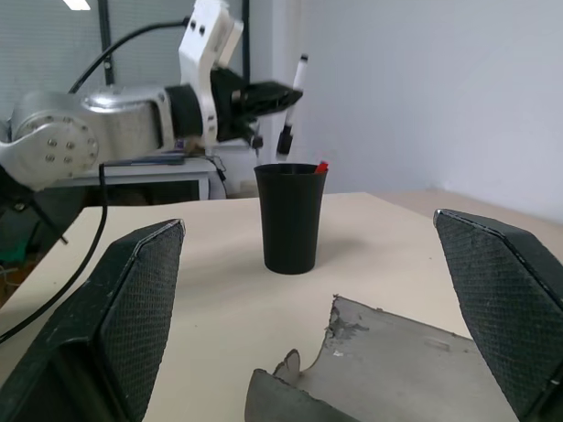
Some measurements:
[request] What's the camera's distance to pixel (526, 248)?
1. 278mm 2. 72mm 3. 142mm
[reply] 2.
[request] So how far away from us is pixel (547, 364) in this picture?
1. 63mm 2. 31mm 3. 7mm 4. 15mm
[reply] 1.
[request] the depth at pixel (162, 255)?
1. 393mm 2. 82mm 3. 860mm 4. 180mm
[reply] 2.
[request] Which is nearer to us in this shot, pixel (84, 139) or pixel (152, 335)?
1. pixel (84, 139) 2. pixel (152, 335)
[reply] 2.
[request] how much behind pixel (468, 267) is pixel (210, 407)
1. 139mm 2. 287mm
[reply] 1.
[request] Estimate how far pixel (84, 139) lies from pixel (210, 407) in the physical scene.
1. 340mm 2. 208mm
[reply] 2.
